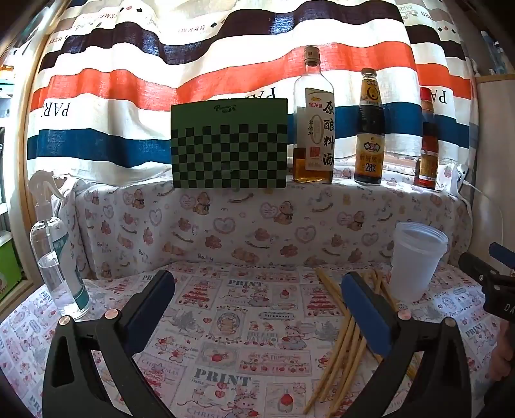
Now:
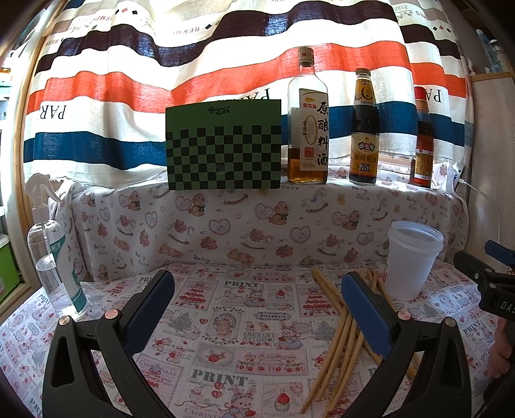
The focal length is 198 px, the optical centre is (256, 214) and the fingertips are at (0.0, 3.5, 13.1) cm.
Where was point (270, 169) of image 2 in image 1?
[276, 168]
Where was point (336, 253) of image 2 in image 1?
[341, 253]
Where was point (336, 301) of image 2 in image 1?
[340, 302]
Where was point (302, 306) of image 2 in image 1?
[306, 306]
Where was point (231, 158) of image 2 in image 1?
[237, 156]
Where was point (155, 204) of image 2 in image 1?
[159, 202]
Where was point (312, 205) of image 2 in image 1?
[318, 205]
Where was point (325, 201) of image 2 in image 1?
[331, 201]
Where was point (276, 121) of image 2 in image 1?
[283, 120]
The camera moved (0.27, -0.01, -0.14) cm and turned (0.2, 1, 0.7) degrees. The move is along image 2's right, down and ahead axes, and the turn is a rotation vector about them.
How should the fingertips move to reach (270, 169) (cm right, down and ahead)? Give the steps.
In image 1: (276, 168)
Lens distortion: small
Corrected for the turn = (276, 168) rotated by (-0.2, -1, -0.7) degrees = (272, 169)
Parallax in x = 272 − 270 = 2 px, too small to triangulate
Depth ≈ 27.7 cm
Right of the camera ≈ 2.0 cm
Down from the camera ≈ -6.5 cm
Offset = (right, down, depth) − fingertips = (2.0, -6.5, 27.7) − (0.0, 3.5, 13.1) = (2.0, -10.0, 14.6) cm
Between the fingers? no
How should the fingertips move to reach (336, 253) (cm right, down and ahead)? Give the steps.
In image 1: (341, 253)
Lens distortion: small
Corrected for the turn = (341, 253) rotated by (-0.2, -1, -0.7) degrees = (337, 252)
Parallax in x = 337 − 336 = 1 px, too small to triangulate
Depth ≈ 33.8 cm
Right of the camera ≈ 14.8 cm
Down from the camera ≈ 7.1 cm
Offset = (right, down, depth) − fingertips = (14.8, 7.1, 33.8) − (0.0, 3.5, 13.1) = (14.8, 3.6, 20.7) cm
Between the fingers? no
